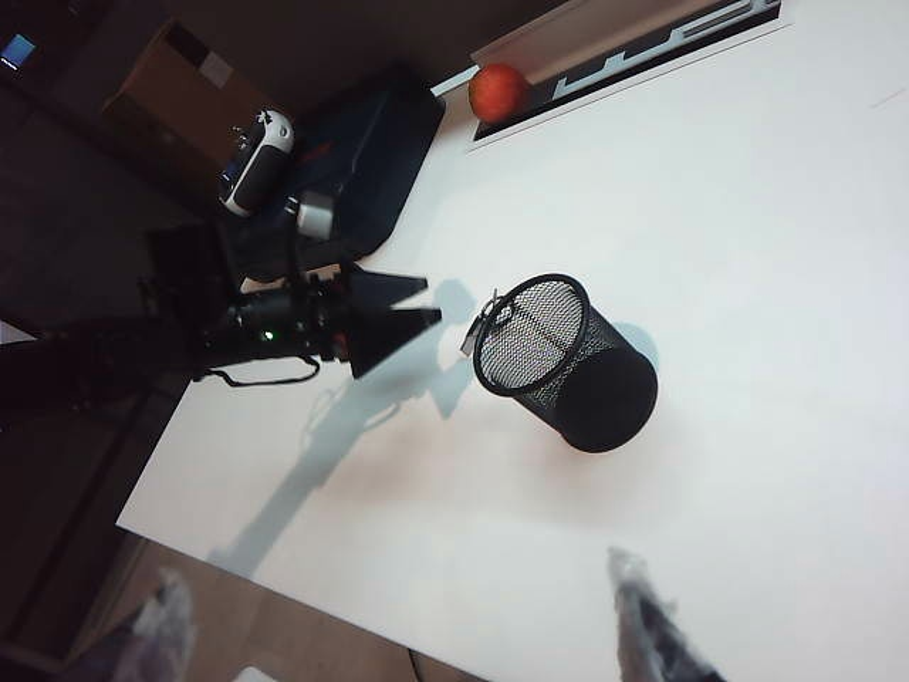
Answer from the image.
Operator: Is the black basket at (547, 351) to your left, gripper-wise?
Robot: No.
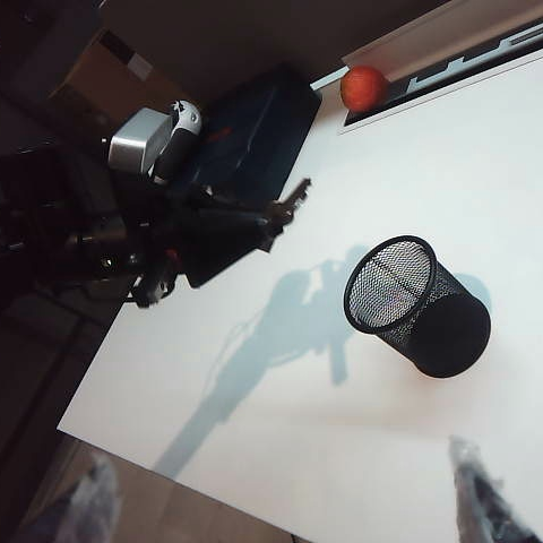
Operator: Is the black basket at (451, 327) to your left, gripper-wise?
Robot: No.
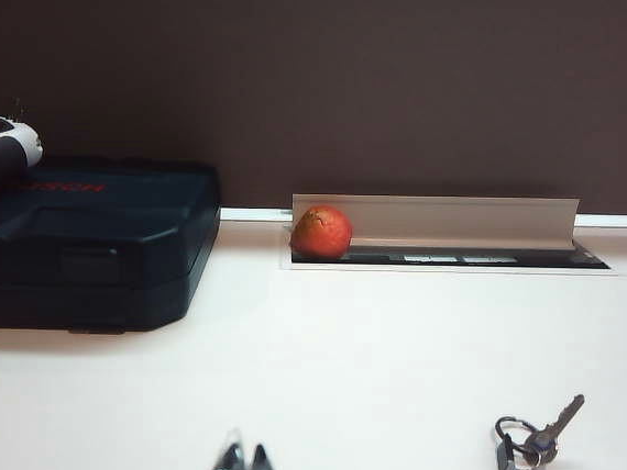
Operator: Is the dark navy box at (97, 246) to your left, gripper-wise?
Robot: Yes.
